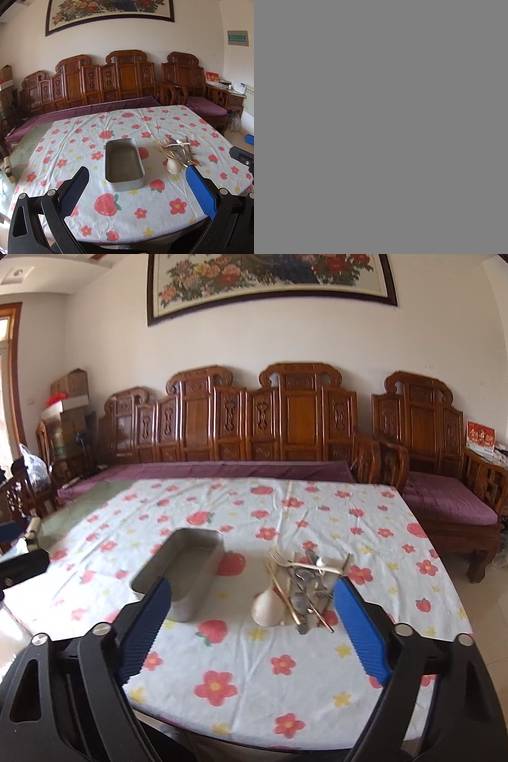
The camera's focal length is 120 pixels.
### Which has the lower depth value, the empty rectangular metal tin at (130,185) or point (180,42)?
The empty rectangular metal tin at (130,185).

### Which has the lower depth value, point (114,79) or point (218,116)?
Point (218,116).

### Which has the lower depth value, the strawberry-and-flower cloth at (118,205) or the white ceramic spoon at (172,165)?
The strawberry-and-flower cloth.

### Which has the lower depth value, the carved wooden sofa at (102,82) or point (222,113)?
Point (222,113).

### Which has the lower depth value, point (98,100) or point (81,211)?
Point (81,211).

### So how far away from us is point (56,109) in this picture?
144.4 centimetres.

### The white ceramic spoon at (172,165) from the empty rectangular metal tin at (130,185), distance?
16.4 centimetres.

